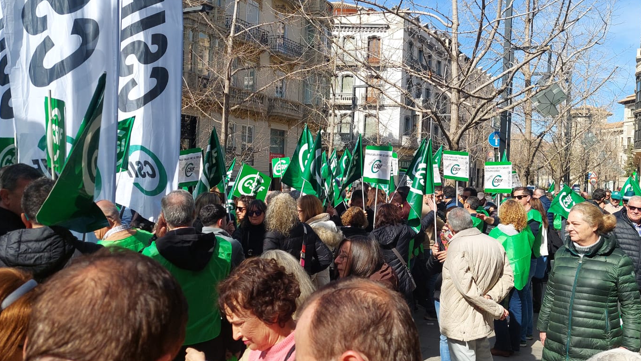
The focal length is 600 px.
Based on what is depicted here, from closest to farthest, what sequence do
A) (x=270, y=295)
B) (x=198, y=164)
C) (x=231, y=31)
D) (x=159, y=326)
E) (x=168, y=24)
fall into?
1. (x=159, y=326)
2. (x=270, y=295)
3. (x=168, y=24)
4. (x=198, y=164)
5. (x=231, y=31)

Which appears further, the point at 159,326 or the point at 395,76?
the point at 395,76

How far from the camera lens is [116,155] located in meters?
4.17

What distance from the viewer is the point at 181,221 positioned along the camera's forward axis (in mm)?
4228

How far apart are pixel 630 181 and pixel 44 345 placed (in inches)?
588

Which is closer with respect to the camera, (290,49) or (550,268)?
(550,268)

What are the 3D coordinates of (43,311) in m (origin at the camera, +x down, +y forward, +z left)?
(0.29, 1.33, 0.61)

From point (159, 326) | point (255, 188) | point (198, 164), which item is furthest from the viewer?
point (255, 188)

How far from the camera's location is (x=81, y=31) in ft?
13.7

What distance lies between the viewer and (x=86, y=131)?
10.0 ft

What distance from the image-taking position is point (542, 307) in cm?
499

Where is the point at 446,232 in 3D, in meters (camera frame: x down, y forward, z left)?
(0.63, 7.28, -1.53)

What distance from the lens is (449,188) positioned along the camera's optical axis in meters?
14.7

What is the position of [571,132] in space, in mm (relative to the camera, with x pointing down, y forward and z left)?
(-2251, 27980, -11788)

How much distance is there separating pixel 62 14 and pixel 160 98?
100cm

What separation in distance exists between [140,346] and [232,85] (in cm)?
2620

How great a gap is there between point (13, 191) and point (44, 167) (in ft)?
1.61

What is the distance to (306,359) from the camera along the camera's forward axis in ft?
5.43

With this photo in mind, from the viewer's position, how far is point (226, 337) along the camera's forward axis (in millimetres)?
4525

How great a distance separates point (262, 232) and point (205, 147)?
21.3 meters

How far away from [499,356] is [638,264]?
2.61 metres

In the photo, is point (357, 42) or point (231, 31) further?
point (231, 31)

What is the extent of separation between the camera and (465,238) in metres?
5.31
